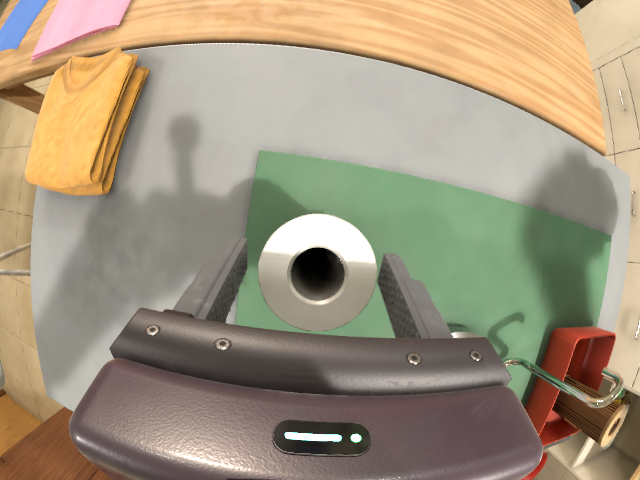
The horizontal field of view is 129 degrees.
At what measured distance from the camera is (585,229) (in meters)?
0.277

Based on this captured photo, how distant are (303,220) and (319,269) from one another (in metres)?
0.116

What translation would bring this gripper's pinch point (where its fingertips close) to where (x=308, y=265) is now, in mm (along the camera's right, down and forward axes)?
(-7, 11, 97)

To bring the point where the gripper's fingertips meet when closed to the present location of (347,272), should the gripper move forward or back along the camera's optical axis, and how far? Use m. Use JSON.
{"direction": "back", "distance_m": 0.027}

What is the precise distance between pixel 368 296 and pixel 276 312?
0.046 m

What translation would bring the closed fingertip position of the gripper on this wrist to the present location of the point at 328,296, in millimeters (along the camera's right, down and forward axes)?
(7, 16, -22)

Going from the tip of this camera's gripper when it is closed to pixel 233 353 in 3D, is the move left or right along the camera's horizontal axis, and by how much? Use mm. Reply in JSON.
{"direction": "left", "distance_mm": 18}

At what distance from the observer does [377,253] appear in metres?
0.263

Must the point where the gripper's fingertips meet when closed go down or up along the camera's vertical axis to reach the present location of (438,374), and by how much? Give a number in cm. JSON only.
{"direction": "down", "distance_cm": 2.3}

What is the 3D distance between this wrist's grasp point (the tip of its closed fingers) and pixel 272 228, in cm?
10.5

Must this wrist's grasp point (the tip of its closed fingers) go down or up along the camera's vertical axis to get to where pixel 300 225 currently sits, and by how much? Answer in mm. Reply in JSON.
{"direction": "up", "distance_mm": 19}

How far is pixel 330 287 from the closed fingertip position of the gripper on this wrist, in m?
0.018

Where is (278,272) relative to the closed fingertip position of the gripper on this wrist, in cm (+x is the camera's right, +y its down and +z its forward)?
(-1.7, 0.3, -2.9)

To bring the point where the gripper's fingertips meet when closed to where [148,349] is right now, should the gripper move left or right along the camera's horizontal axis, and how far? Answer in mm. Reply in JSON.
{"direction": "left", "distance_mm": 40}

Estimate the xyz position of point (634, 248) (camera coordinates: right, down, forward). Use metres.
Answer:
(1.448, 0.039, 0.725)

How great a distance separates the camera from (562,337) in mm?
252

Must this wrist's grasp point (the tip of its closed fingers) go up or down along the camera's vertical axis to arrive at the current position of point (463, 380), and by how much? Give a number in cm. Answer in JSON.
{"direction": "down", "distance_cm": 2.5}

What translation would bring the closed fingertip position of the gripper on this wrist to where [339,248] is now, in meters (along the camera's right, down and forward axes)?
(0.012, -0.008, -0.028)

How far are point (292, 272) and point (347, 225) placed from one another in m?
0.042

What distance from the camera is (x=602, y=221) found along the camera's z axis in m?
0.288
